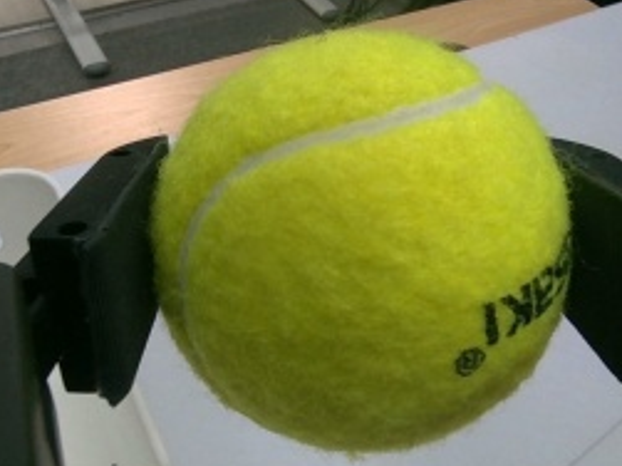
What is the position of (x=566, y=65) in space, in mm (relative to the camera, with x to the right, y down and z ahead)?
(244, -160, 504)

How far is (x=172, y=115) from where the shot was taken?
0.42m

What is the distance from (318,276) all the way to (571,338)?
0.928 ft

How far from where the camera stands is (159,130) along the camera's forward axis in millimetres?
409

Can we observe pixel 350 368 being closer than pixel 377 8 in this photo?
Yes

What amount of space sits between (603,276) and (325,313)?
0.05 m

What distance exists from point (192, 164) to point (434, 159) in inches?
1.43

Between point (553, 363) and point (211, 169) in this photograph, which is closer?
point (211, 169)

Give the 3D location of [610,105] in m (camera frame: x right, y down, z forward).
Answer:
(0.267, -0.114, 0.470)

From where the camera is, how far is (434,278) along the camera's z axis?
2.75 inches

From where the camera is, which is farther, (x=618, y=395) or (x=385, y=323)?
(x=618, y=395)

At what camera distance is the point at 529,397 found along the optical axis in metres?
0.28

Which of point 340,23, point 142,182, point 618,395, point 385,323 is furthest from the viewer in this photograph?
point 340,23

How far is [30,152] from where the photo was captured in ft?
1.24

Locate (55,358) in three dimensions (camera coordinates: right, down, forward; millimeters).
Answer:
(-38, 19, 81)

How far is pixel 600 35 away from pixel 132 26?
58.44 inches

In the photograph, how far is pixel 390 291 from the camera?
7.0 centimetres

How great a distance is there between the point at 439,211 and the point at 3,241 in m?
0.22

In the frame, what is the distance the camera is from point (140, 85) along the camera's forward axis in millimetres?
440

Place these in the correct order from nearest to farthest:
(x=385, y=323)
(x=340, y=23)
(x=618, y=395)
(x=385, y=323) < (x=618, y=395) < (x=340, y=23)

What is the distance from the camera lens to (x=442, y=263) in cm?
7.0

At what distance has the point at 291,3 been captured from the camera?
74.70 inches

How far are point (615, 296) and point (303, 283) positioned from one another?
53 mm
